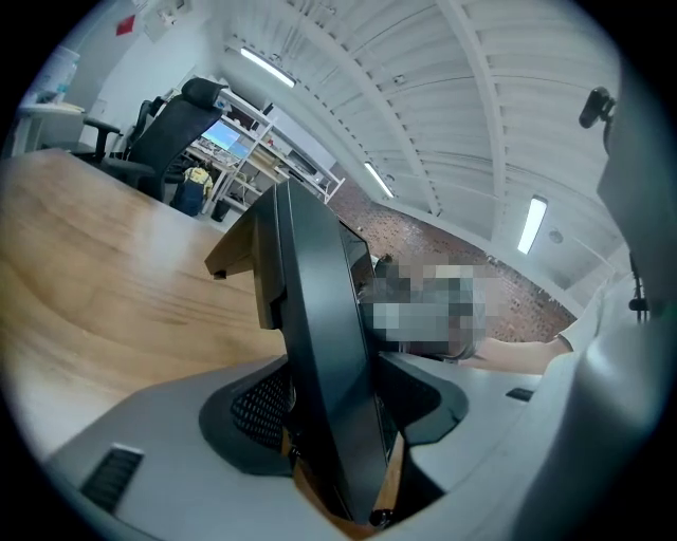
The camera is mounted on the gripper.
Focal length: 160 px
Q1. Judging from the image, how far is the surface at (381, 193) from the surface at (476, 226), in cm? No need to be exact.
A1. It's about 280 cm.

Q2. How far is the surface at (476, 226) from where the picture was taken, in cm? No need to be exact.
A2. About 267 cm from the camera.

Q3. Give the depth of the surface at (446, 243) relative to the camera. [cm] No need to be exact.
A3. Looks like 305 cm.

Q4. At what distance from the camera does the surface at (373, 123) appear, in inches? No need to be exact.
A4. That's 89 in.

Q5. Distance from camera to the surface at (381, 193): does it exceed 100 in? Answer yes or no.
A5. Yes.

